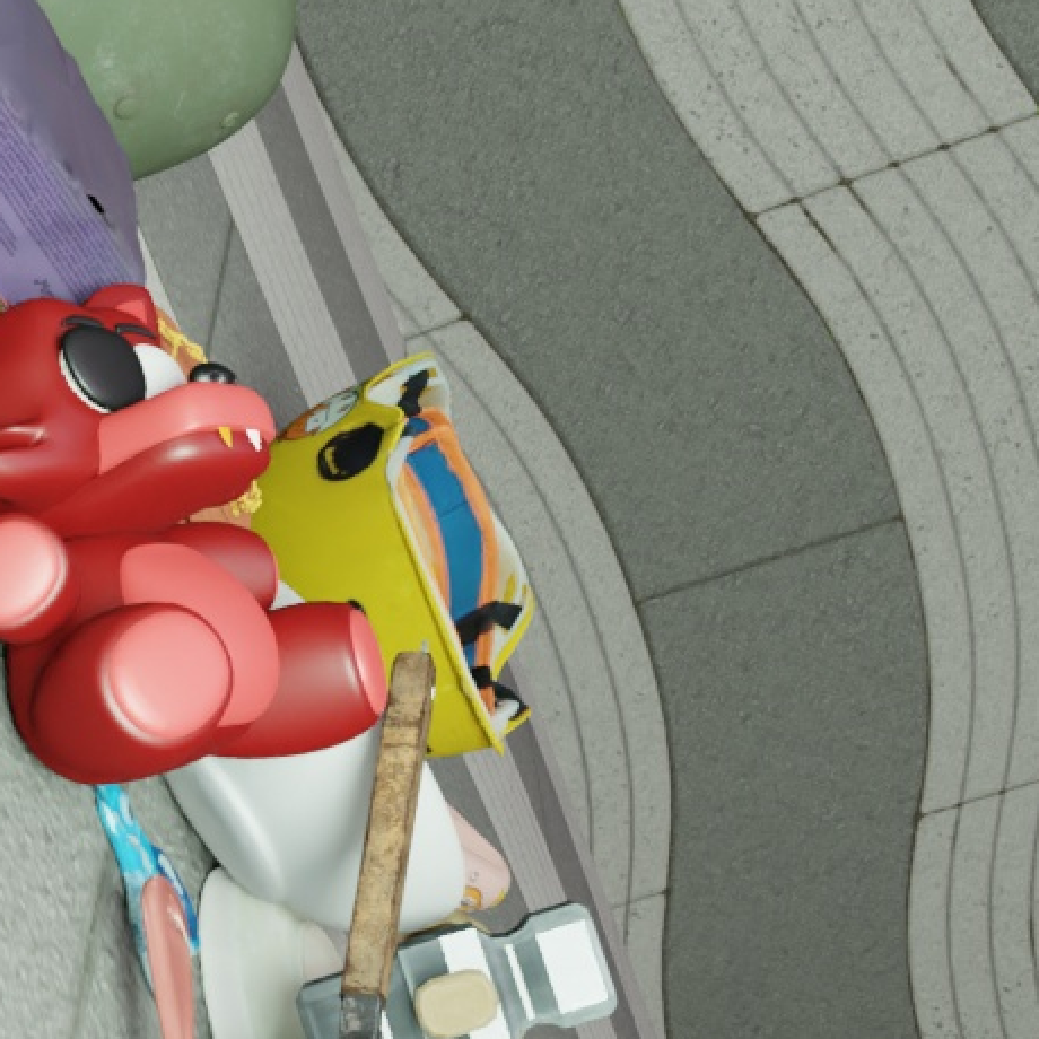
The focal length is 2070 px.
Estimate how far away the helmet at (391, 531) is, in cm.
114.9
